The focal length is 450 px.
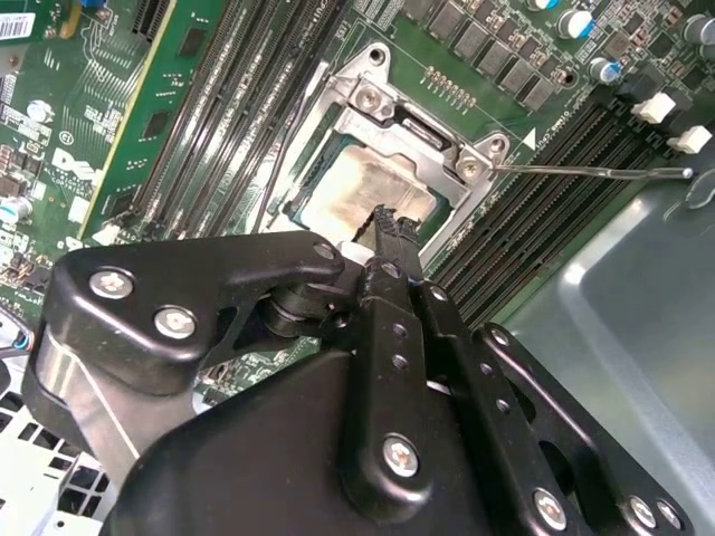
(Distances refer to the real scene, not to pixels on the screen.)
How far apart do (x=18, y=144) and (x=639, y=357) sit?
24.0 cm

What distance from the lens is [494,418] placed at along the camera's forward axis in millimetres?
79

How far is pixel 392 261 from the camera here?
13.4 cm

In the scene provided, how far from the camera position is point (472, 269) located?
0.642 ft

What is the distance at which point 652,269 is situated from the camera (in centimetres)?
16.4

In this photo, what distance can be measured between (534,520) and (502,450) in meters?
0.01

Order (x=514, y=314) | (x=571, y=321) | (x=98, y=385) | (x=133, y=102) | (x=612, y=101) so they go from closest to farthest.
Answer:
1. (x=98, y=385)
2. (x=133, y=102)
3. (x=612, y=101)
4. (x=571, y=321)
5. (x=514, y=314)

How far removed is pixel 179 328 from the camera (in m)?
0.07

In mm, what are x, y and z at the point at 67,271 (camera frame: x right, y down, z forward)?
(-44, 1, 67)

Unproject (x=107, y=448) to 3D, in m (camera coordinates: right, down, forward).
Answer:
(-0.036, 0.026, 0.063)

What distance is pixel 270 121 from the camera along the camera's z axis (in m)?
0.16

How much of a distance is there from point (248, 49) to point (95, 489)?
8.01 inches

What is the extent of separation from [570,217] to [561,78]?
0.06m

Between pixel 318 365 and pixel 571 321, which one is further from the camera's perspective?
pixel 571 321

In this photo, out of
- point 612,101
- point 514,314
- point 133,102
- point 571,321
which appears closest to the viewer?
point 133,102

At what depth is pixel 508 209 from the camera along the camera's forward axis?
181 mm

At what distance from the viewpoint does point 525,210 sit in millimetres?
181

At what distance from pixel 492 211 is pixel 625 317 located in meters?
0.06

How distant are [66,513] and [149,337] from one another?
0.563ft

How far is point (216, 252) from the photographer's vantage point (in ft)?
0.30

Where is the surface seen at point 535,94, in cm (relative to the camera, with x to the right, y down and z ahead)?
(6.3, -6.0, 15.3)

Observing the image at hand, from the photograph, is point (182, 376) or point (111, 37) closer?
point (182, 376)

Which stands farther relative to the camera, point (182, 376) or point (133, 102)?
point (133, 102)
